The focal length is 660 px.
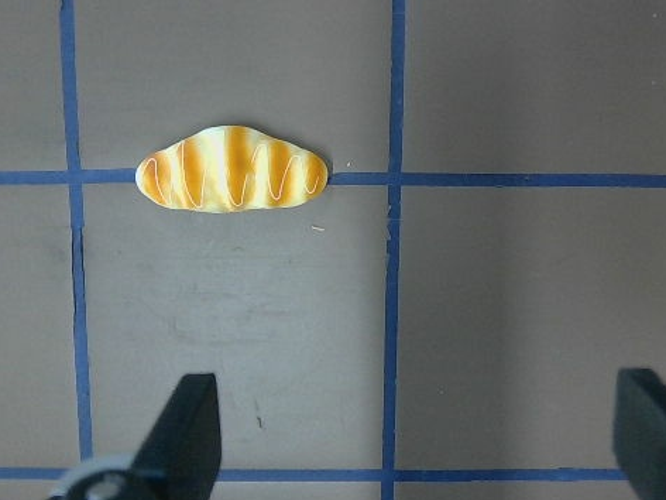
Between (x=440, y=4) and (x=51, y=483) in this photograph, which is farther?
(x=51, y=483)

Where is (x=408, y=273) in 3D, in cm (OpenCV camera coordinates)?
(5.8, 1.8, 50.7)

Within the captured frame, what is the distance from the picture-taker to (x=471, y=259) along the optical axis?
50.3 centimetres

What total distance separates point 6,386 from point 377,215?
32.1 centimetres

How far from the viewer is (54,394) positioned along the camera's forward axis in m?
0.536

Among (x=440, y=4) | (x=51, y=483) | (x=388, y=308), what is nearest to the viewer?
(x=440, y=4)

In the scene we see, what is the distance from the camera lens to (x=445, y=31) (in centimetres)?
47.3

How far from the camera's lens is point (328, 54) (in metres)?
0.480

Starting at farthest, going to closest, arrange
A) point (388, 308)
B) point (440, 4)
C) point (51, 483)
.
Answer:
point (51, 483) > point (388, 308) > point (440, 4)

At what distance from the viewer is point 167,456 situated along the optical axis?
0.367ft

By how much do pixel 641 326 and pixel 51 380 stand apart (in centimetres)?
46.4

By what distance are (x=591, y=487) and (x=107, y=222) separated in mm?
437

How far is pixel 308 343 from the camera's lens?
0.520 meters

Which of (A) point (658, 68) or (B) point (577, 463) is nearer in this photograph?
(A) point (658, 68)

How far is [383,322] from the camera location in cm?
51.5

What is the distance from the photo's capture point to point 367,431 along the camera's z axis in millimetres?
532

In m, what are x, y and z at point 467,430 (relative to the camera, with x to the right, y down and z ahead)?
(0.108, 0.144, 0.528)

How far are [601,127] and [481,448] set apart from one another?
268mm

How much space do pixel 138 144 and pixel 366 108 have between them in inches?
6.74

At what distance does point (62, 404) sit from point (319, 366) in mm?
205

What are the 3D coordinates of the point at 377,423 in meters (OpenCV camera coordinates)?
(0.036, 0.137, 0.530)

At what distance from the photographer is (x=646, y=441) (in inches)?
4.97
